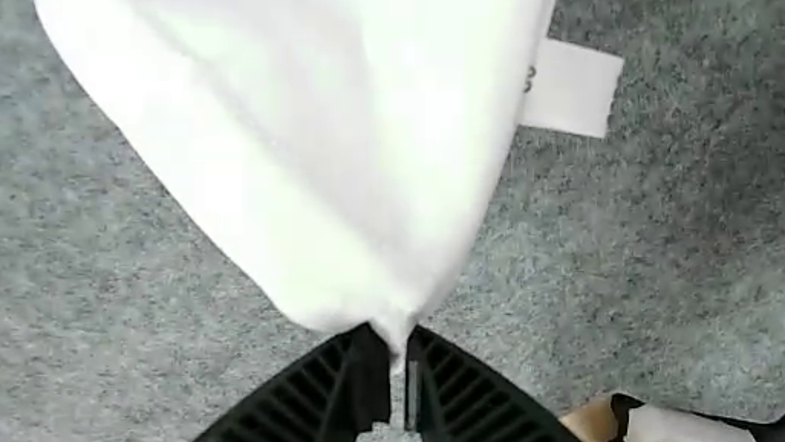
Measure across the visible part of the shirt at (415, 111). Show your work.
Real size ~ 12.4 cm
Opposite edges: (104, 111), (608, 111)
Size in the image = 608 - 104 = 504 px
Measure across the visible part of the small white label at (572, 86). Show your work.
Real size ~ 2.1 cm
Opposite edges: (562, 130), (582, 47)
Size in the image = sqrt((582 - 562)**2 + (130 - 47)**2) = 85 px
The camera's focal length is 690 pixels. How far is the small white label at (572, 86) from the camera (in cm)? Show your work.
Distance = focal length * real size / size in the image = 690 * 2.1 / 85 = 17.0 cm
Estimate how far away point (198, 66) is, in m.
0.15
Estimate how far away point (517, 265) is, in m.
0.21
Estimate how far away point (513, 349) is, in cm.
22.7
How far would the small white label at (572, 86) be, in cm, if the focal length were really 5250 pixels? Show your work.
Distance = focal length * real size / size in the image = 5250 * 2.1 / 85 = 129.7 cm
